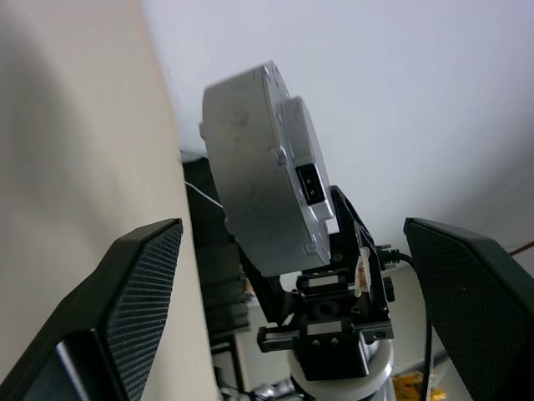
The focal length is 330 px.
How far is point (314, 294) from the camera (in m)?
0.189
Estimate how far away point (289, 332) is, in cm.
19.2
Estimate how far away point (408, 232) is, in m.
0.100
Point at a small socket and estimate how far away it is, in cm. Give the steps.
Position in the image: (303, 180)
Endpoints: (304, 164), (317, 203)
Size in pixels = sqrt((317 - 304)^2 + (203 - 164)^2) = 41 px
Real size ≈ 1.5 cm
Distance from the camera = focal length * real size / size in pixels = 330 * 1.5 / 41 = 12.1 cm
